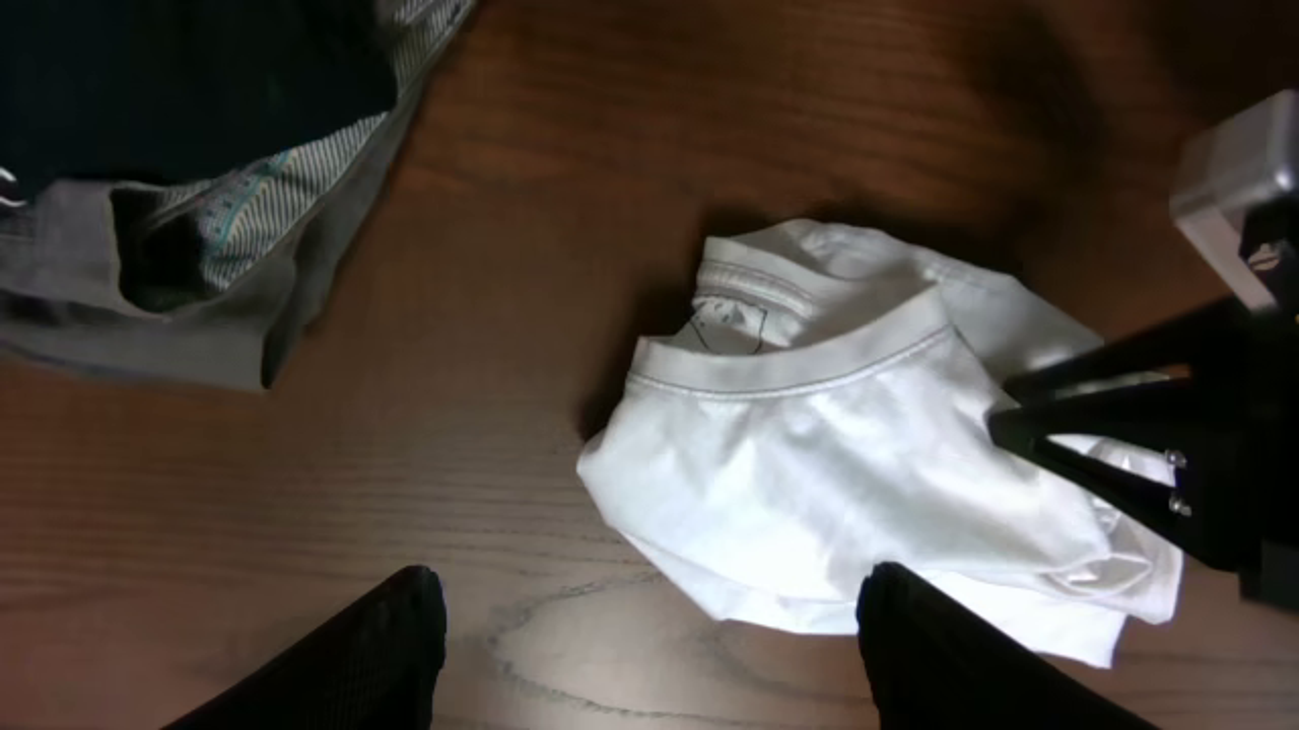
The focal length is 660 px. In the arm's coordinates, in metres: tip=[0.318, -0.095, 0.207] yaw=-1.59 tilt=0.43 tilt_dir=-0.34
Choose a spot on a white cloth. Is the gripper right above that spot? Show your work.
White cloth: pixel (792, 465)
Going straight down, the gripper lands at: (584, 415)
Offset right in the picture ≈ 0.079 m
Offset up in the picture ≈ -0.012 m
Picture right, in the arm's axes = (cos(yaw), sin(yaw)) = (cos(-1.59), sin(-1.59)) = (-0.019, -1.000)
Picture up, in the arm's axes = (-sin(yaw), cos(yaw)) = (1.000, -0.019)
Move = offset right · picture right + offset up · picture up = 0.079 · (-0.019, -1.000) + (-0.012) · (1.000, -0.019) = (-0.014, -0.079) m
Goal = tip + move = (0.318, -0.095) + (-0.014, -0.079) = (0.304, -0.174) m
Distance to move = √((-0.014)² + (-0.079)²) = 0.080 m
Lined up (within 0.02 m)? 0.080 ≥ 0.02, so no
